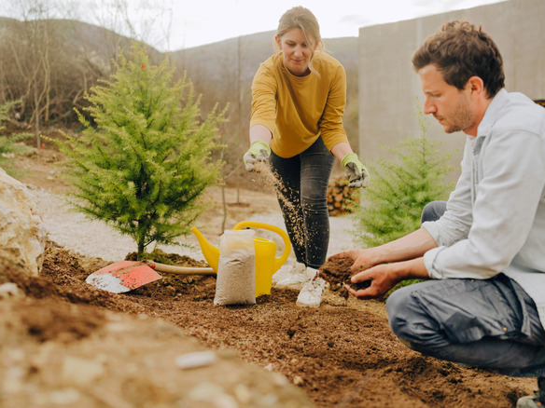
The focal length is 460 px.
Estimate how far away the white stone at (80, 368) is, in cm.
86.7
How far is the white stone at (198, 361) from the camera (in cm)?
96.5
